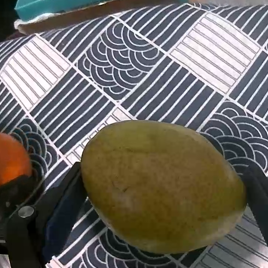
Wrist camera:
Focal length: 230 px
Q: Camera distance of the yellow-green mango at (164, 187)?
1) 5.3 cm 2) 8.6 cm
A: 2)
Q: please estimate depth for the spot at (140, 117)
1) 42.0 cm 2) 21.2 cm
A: 2)
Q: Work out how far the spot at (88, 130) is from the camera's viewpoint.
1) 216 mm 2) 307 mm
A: 1)
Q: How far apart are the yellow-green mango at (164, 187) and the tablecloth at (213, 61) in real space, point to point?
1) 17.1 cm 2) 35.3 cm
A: 1)
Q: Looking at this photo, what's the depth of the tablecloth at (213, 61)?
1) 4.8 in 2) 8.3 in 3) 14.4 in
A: 2)
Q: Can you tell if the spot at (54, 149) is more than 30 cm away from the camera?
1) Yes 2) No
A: 2)
